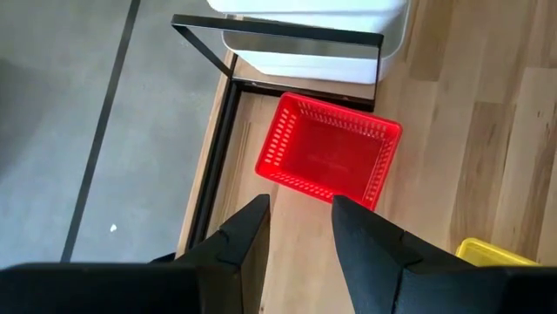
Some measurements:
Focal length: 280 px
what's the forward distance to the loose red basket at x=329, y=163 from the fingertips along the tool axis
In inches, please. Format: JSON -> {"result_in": 10.6}
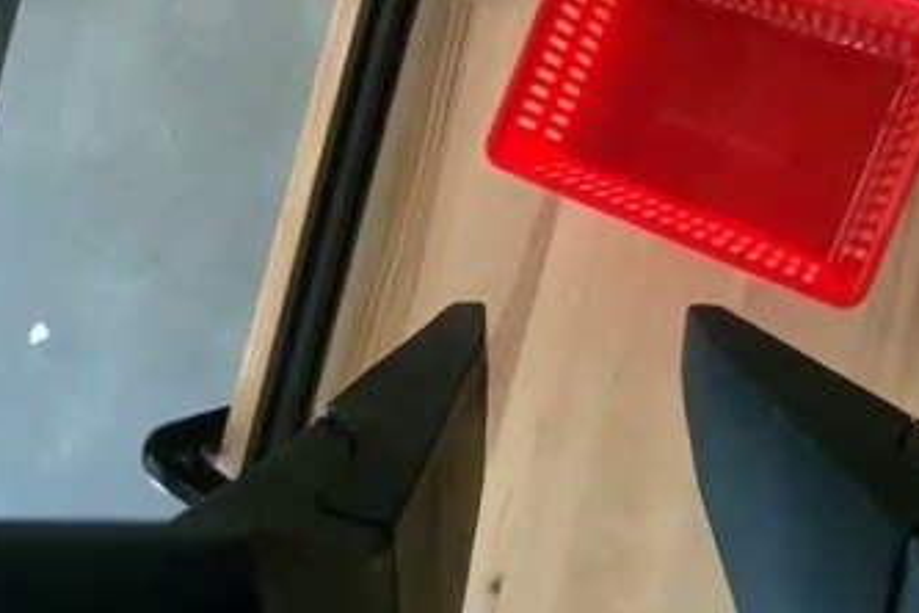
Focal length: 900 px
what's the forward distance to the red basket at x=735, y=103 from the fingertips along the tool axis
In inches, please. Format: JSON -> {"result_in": 10.8}
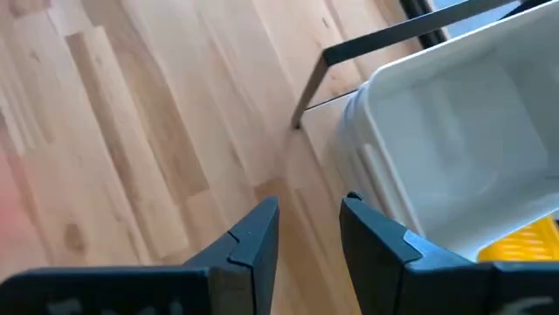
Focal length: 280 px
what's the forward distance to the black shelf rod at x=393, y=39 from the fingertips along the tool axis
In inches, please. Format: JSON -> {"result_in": 3.9}
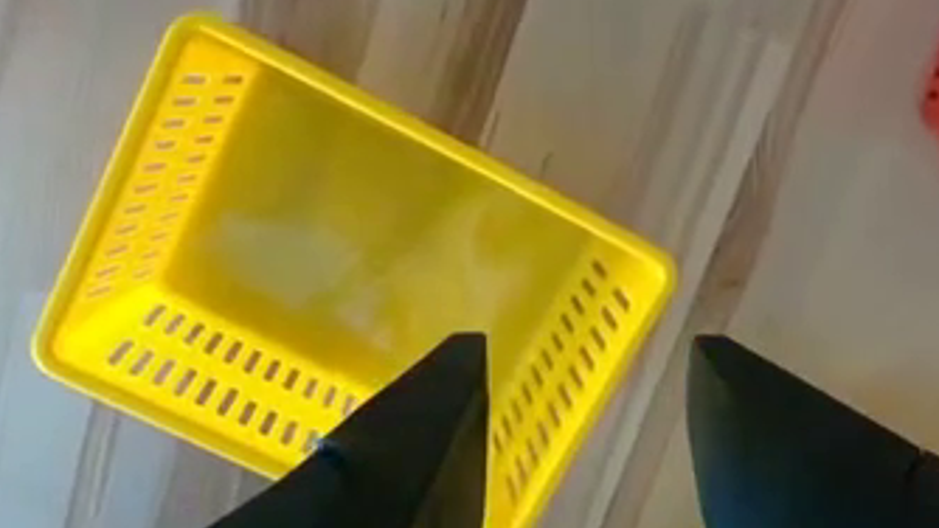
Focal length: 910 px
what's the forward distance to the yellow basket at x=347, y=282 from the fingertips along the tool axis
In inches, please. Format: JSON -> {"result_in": 7.5}
